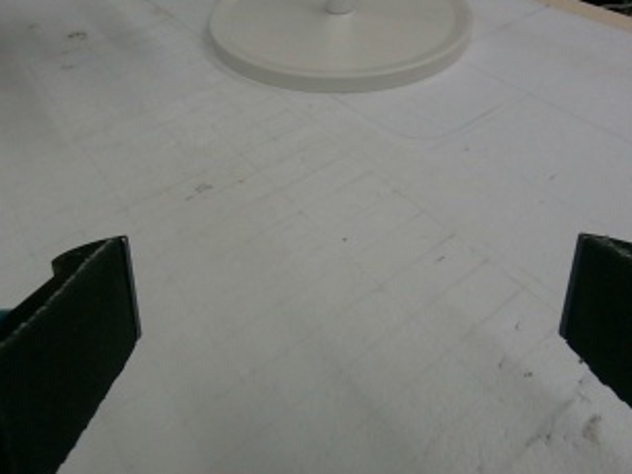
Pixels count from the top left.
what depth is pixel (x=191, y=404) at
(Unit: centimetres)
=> 16.4 cm
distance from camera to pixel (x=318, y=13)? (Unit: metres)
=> 0.362 m
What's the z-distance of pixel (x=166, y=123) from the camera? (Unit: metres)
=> 0.284 m
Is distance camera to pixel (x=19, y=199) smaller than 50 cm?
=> Yes
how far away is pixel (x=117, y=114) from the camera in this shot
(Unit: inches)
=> 11.5 in
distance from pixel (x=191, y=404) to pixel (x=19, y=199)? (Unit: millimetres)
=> 161 mm
